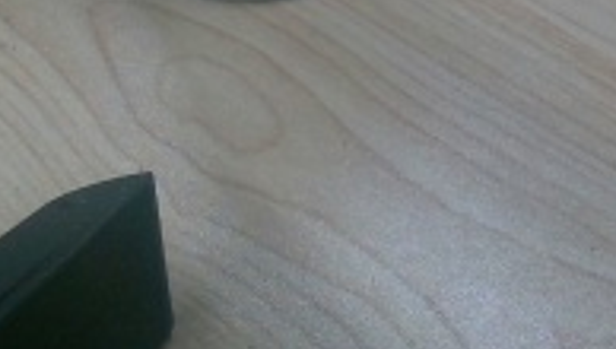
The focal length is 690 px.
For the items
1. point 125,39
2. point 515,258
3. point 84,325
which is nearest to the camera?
point 84,325

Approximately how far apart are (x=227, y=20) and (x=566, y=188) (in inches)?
2.44

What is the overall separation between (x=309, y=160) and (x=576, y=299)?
1.69 inches

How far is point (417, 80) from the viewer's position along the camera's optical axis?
0.107 metres

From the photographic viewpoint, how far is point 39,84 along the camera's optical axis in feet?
0.390

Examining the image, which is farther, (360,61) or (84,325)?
(360,61)

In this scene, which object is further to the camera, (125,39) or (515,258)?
(125,39)

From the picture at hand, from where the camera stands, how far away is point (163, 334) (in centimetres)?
9.1

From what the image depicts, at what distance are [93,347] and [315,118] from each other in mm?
48

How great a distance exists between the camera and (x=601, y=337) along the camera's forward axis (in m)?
0.085

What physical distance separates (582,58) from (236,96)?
5.5 cm

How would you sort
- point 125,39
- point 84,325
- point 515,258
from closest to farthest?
point 84,325 < point 515,258 < point 125,39

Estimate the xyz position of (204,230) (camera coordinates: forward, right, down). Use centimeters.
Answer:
(10.2, -1.4, 0.8)

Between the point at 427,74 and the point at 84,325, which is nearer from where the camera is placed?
the point at 84,325

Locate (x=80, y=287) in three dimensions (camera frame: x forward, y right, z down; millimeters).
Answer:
(71, -21, 11)

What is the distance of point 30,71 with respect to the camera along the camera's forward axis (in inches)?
4.73

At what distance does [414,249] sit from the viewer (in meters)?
0.095

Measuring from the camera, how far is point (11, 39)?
124mm

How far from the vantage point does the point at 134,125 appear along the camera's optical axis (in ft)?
0.368

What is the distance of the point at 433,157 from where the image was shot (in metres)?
0.100

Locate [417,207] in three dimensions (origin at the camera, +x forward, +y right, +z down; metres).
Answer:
(0.097, 0.016, 0.005)
